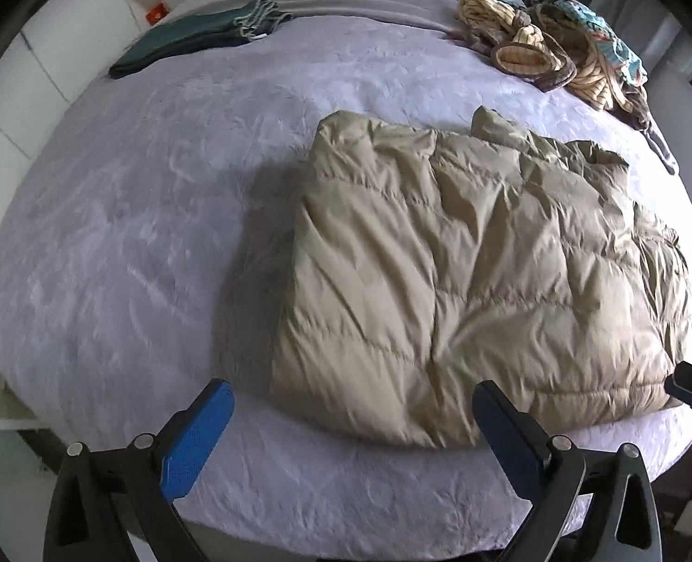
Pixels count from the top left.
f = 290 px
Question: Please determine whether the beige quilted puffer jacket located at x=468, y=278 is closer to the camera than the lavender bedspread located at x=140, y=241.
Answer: Yes

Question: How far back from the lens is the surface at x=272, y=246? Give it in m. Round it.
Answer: About 0.24 m

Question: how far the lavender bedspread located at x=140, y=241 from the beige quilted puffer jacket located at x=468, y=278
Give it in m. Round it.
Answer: About 0.32 m

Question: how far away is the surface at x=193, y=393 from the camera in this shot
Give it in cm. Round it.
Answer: About 19 cm

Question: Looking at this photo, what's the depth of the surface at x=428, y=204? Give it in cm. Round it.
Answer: About 21 cm

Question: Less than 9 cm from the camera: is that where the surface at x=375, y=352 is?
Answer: No

